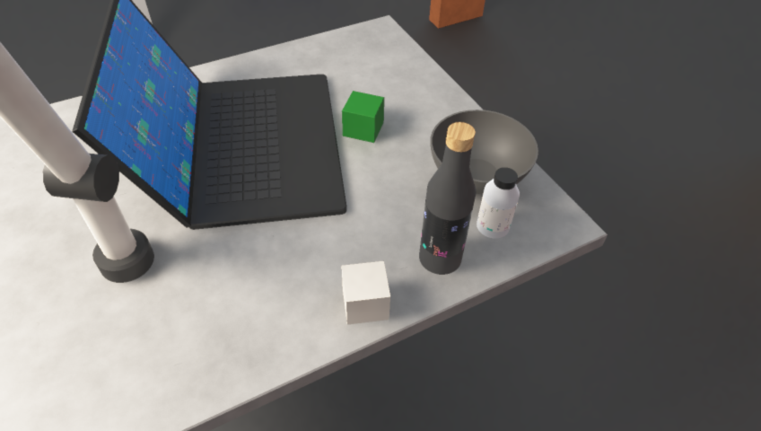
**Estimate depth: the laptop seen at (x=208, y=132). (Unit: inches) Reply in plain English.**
Roughly 37.3 inches.

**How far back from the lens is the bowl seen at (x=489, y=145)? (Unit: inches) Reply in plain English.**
Its depth is about 36.8 inches.

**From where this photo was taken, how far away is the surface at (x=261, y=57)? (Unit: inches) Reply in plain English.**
43.7 inches.

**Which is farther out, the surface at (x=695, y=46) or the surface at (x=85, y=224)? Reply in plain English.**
I'd go with the surface at (x=695, y=46).

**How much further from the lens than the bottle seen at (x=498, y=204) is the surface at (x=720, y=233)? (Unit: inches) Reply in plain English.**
The gap is 35.2 inches.

